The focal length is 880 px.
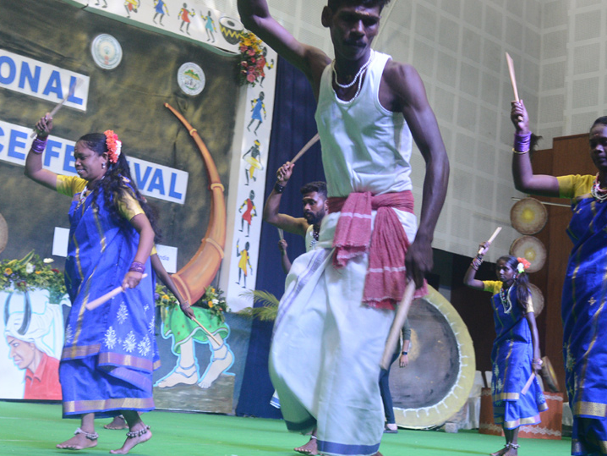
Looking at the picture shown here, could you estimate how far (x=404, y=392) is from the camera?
32.2 ft

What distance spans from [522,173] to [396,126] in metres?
1.19

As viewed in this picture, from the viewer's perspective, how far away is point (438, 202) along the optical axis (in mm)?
2506

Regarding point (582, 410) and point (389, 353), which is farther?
point (582, 410)

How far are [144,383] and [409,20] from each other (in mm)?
9691

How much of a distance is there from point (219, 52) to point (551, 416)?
5.90 m

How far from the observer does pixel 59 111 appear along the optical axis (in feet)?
30.0

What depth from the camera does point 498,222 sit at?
554 inches

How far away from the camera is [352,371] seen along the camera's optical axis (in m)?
2.36

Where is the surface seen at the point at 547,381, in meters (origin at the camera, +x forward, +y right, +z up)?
(11.53, 3.27, -2.05)

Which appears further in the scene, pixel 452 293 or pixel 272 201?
pixel 452 293

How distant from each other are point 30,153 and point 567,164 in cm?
1099

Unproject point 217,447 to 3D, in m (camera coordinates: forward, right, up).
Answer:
(5.11, -0.50, -1.28)

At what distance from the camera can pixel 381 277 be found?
2430mm

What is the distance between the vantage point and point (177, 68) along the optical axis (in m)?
10.1

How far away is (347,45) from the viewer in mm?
2507

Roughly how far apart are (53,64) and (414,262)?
24.5 feet

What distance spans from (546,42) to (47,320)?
33.0 ft

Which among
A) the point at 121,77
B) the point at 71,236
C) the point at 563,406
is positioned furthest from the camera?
the point at 563,406

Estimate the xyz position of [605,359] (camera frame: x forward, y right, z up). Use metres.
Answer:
(3.24, 1.14, -0.50)

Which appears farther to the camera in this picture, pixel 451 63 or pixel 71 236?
pixel 451 63

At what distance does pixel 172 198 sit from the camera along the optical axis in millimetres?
9929

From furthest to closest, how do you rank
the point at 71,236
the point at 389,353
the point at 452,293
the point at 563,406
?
1. the point at 452,293
2. the point at 563,406
3. the point at 71,236
4. the point at 389,353
